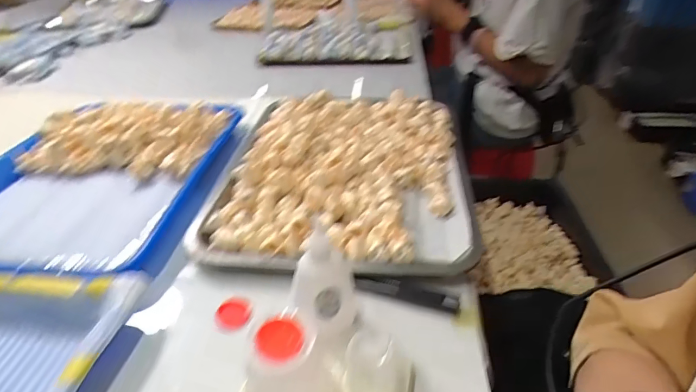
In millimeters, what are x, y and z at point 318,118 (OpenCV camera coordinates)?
(-38, -99, 540)

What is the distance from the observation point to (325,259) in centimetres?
28.0

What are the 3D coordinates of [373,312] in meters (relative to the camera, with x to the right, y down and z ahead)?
(0.019, 0.090, 0.325)

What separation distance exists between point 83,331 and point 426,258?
10.65 inches

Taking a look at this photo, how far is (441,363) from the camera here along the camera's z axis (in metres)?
0.29

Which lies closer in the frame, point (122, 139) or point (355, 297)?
point (355, 297)

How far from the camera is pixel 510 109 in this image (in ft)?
3.27

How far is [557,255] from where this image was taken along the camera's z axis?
643mm

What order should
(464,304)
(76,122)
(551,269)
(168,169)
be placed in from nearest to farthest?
(464,304)
(168,169)
(76,122)
(551,269)

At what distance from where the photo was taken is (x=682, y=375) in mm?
245

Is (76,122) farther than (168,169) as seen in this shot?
Yes

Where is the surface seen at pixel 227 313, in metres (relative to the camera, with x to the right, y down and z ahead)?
(-0.093, 0.091, 0.326)

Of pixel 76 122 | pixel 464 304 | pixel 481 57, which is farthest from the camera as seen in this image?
pixel 481 57

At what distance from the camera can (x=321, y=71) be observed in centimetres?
82.9

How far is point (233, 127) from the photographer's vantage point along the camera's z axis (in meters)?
0.53

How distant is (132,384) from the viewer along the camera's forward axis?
0.915 ft

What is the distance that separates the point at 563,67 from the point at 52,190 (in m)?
0.95

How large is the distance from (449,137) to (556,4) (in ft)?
1.74

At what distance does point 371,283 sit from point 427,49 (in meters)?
0.91

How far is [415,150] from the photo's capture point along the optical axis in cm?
49.4

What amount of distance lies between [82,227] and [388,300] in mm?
334

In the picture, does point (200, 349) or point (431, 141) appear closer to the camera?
point (200, 349)

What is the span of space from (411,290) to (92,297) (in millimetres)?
242
